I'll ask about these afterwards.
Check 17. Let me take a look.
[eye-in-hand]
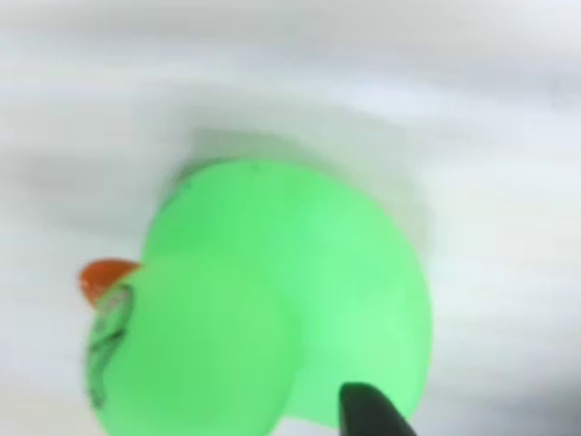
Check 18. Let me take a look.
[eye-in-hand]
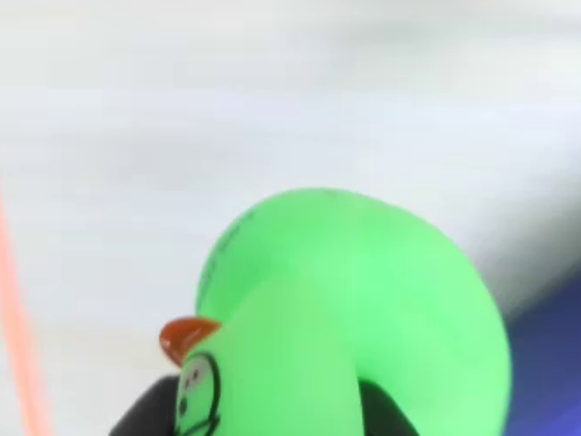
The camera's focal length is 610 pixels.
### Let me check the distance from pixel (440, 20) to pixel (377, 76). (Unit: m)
0.024 meters.

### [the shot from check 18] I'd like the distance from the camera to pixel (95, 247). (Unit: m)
0.231 meters.

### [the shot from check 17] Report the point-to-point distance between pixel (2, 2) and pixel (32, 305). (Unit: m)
0.082 meters.

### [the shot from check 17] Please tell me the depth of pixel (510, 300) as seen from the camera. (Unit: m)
0.145 meters.

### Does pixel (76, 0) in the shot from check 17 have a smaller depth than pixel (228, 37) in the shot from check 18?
Yes.

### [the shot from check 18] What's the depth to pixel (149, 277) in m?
0.226 meters.

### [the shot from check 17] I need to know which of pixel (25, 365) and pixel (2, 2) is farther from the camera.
Pixel (25, 365).

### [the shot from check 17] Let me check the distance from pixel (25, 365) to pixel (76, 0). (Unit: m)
0.106 meters.

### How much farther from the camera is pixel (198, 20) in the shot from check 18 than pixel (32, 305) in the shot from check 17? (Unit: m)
0.033 meters.

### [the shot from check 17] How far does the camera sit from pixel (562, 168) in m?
0.135 meters.

